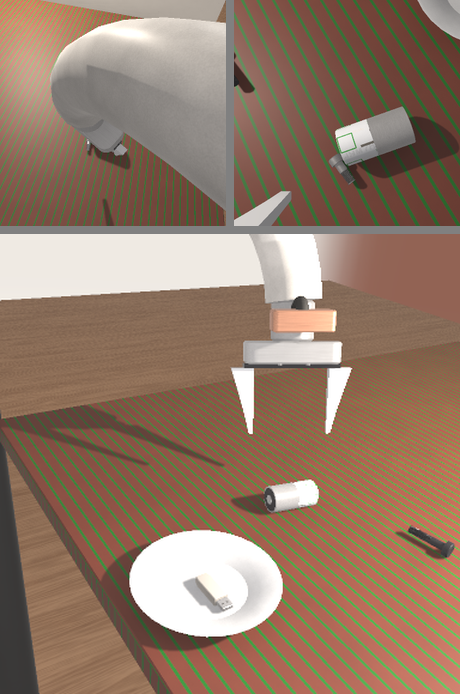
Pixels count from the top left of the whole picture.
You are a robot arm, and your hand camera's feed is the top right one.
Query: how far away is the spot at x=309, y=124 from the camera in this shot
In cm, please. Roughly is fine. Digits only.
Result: 23
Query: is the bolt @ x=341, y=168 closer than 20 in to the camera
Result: Yes
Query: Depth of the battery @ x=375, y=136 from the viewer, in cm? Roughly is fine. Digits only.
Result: 18
